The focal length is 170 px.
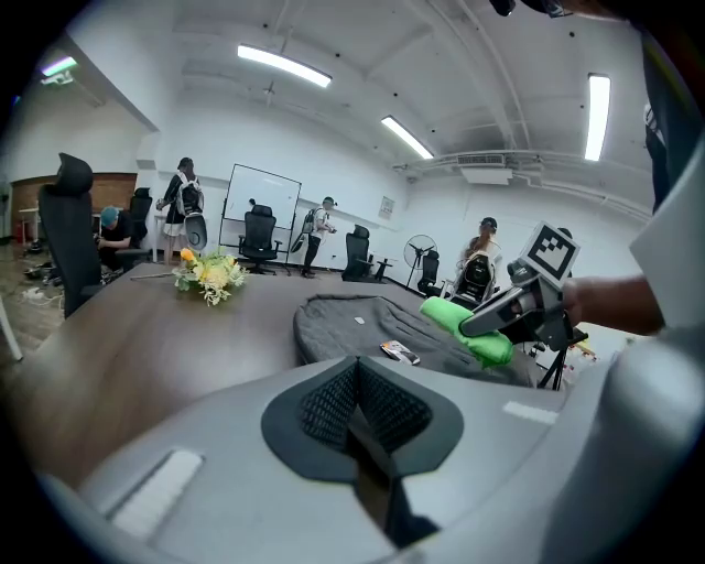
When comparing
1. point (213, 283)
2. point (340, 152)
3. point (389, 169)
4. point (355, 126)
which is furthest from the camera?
point (389, 169)

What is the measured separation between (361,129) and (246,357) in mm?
3912

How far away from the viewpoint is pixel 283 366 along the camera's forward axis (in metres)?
0.226

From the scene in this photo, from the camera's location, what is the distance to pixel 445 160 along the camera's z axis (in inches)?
105.58

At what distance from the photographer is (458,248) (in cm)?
320.2

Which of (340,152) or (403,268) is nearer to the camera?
(340,152)

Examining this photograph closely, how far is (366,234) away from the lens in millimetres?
2306

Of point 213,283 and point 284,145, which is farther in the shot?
point 284,145

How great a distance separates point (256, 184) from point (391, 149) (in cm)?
288.6

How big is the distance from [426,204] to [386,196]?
1.061 metres

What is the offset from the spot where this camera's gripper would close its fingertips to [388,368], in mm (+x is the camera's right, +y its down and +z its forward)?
(12, 2, -18)

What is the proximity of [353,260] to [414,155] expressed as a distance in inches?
120.16

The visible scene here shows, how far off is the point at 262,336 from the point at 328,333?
0.125 m

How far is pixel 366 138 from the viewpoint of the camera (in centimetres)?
290.7

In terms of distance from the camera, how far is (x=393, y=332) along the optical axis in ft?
1.131

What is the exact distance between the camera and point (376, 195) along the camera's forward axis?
3.783 m

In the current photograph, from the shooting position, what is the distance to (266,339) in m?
0.269

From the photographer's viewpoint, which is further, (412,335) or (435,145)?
(435,145)

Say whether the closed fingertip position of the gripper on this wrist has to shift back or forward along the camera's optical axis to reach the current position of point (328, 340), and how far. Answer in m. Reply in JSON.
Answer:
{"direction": "forward", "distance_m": 0.134}

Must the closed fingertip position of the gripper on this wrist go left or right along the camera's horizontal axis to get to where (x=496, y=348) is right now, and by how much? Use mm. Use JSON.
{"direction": "right", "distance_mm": 179}

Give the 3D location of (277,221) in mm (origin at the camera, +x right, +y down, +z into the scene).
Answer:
(-1337, -956, 2644)

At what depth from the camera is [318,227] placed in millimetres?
2860

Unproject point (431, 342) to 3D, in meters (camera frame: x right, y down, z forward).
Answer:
(0.161, 0.136, 0.316)

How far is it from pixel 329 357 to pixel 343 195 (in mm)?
3676

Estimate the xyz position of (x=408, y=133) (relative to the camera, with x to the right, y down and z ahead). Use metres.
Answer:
(0.811, -2.167, 1.979)

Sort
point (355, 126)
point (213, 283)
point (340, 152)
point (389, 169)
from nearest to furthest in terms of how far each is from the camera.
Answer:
point (213, 283) → point (355, 126) → point (340, 152) → point (389, 169)

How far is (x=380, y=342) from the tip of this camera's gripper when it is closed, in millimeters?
222
